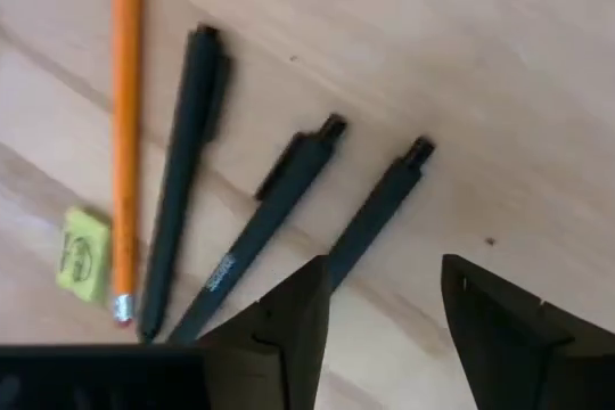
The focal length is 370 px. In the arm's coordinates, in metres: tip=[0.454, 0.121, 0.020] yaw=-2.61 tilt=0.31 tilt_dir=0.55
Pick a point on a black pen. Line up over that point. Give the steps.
Black pen: pixel (401, 177)
Where the gripper would land: (393, 245)
Offset right in the picture: about 0.002 m
Offset up in the picture: about 0.025 m
Picture right, in the arm's axes = (cos(yaw), sin(yaw)) = (cos(-2.61), sin(-2.61)) = (-0.862, -0.507)
Picture up, in the arm's axes = (-sin(yaw), cos(yaw)) = (0.507, -0.862)
Move = offset right * picture right + offset up * picture up = 0.002 * (-0.862, -0.507) + 0.025 * (0.507, -0.862) = (0.011, -0.023) m
Goal = tip + move = (0.454, 0.121) + (0.011, -0.023) = (0.465, 0.098) m
Length of the move = sqrt(0.011^2 + (-0.023)^2) = 0.025 m
Already lined up (within 0.02 m)? 0.025 >= 0.02, so no
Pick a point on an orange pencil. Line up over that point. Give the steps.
Orange pencil: pixel (125, 261)
Where the gripper would land: (393, 245)
Offset right in the picture: about -0.110 m
Offset up in the picture: about -0.020 m
Picture right, in the arm's axes = (cos(yaw), sin(yaw)) = (cos(-2.61), sin(-2.61)) = (-0.862, -0.507)
Picture up, in the arm's axes = (-sin(yaw), cos(yaw)) = (0.507, -0.862)
Move = offset right * picture right + offset up * picture up = -0.110 * (-0.862, -0.507) + (-0.020) * (0.507, -0.862) = (0.085, 0.073) m
Goal = tip + move = (0.454, 0.121) + (0.085, 0.073) = (0.539, 0.194) m
Length of the move = sqrt(0.085^2 + 0.073^2) = 0.112 m
Already lined up (within 0.02 m)? 0.112 >= 0.02, so no
